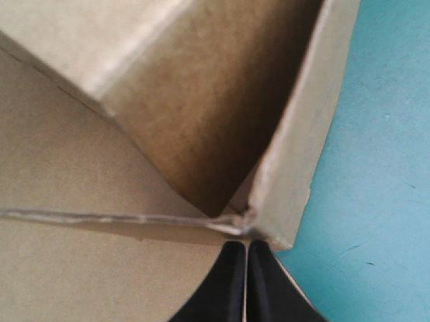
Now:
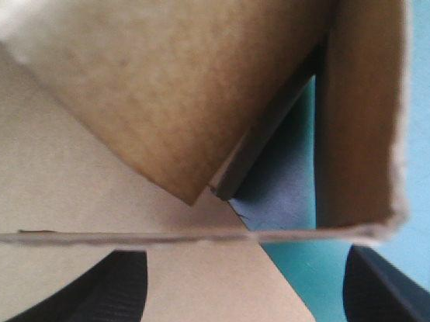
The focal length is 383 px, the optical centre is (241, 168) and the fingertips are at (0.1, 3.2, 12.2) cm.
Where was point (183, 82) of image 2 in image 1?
[220, 118]
